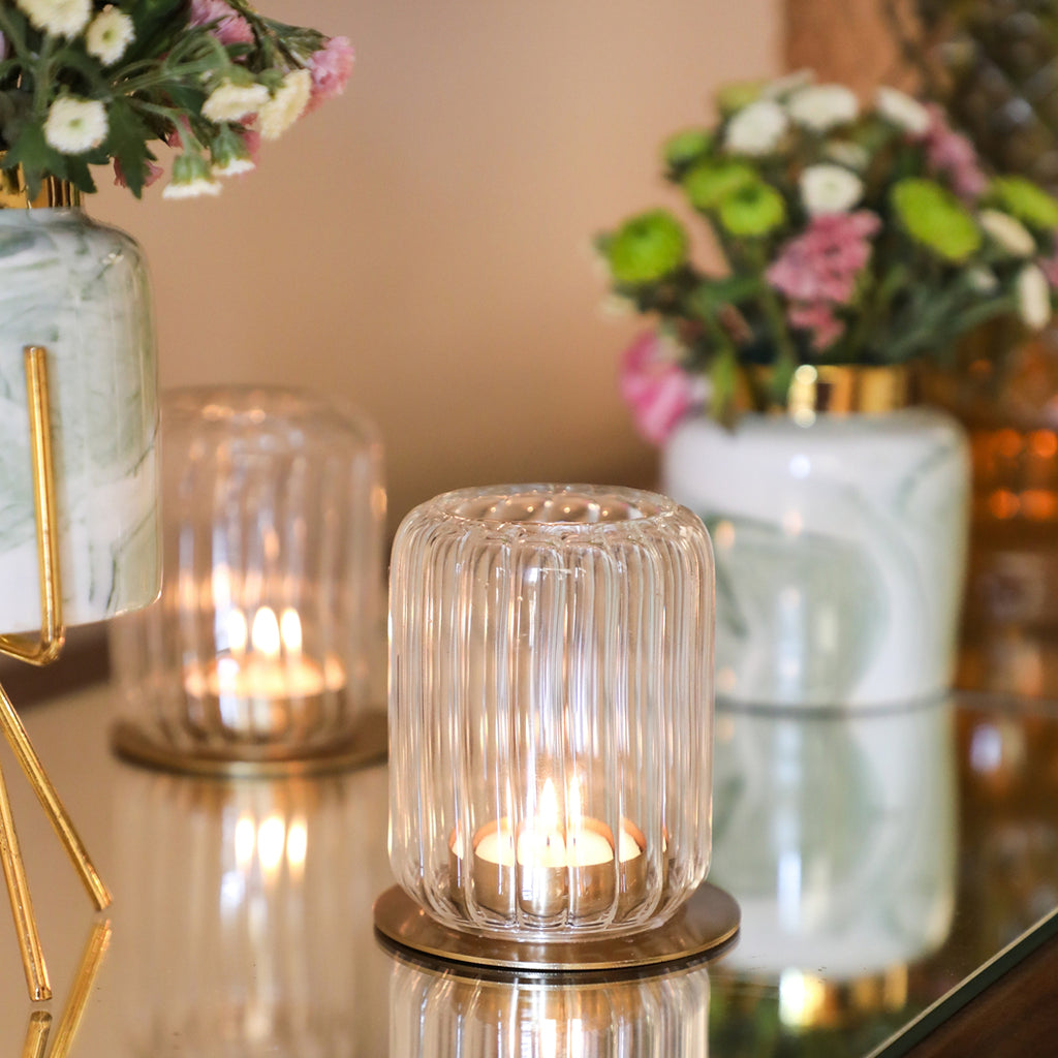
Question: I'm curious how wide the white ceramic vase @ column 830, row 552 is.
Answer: 0.089 m

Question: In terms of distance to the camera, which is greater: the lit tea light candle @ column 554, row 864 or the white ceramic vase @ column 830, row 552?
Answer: The white ceramic vase

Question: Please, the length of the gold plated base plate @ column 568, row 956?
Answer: 0.075 m

